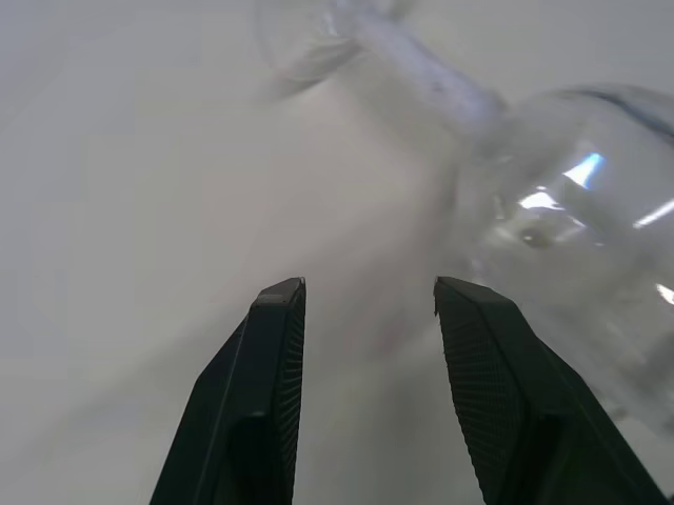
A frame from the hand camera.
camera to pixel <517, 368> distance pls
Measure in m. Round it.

About 0.06 meters from the camera.

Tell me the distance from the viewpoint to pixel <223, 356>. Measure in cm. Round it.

Maybe 7 centimeters.

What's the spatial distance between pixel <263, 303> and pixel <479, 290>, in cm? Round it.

About 4 centimeters apart.

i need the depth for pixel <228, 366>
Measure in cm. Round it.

The camera is 7 centimeters from pixel <228, 366>.

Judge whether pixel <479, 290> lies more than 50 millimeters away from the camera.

yes

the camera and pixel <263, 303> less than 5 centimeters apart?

no

